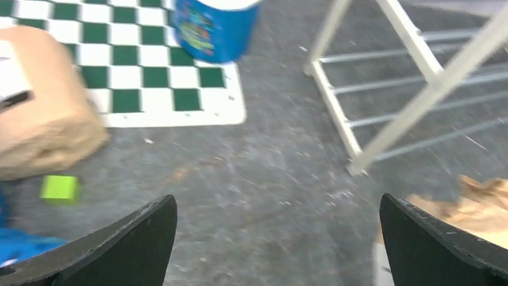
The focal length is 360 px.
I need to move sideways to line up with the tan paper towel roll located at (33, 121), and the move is 8.5 inches left.
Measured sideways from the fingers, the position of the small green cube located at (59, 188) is 8.7 inches left.
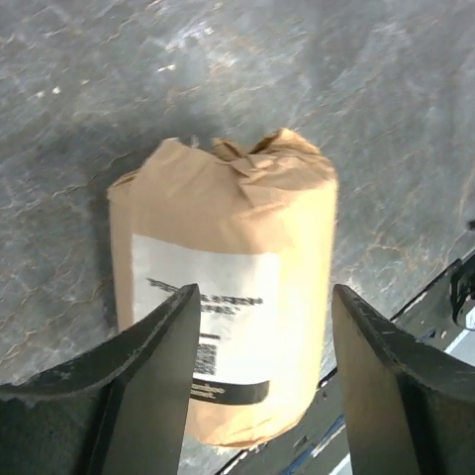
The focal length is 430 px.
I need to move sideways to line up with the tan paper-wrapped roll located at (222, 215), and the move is 0.6 inches left.
